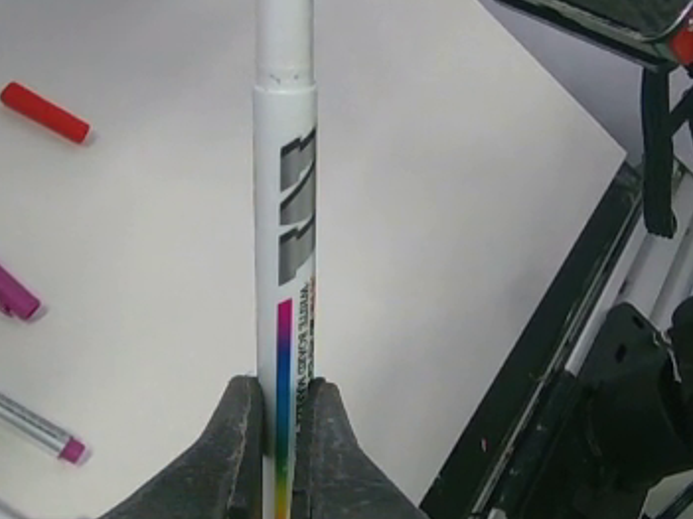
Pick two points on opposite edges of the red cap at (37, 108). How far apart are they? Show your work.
True size ~ 4.3 cm
Edges: (2, 89), (86, 136)
Apparent size = sqrt((86 - 2)**2 + (136 - 89)**2) = 96 px
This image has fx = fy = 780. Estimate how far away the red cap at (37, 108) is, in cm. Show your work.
Depth = focal length * true size / apparent size = 780 * 4.3 / 96 = 34.9 cm
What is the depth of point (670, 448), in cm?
40.5
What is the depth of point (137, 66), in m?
0.417
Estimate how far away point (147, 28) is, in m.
0.432
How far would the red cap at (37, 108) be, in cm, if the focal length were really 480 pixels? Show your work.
Depth = focal length * true size / apparent size = 480 * 4.3 / 96 = 21.5 cm
